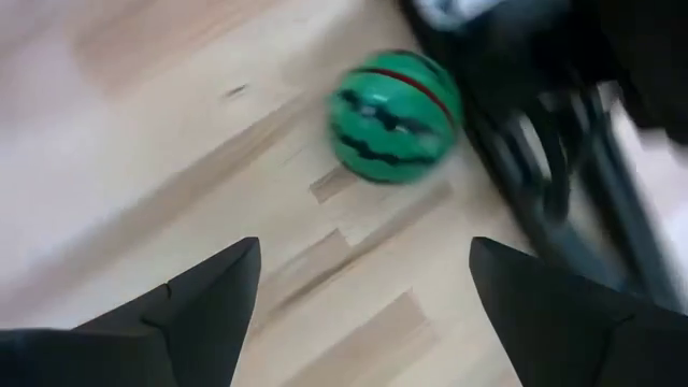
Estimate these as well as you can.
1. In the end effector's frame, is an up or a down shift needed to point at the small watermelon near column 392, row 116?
Up
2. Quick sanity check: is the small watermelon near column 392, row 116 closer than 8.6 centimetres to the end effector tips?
Yes
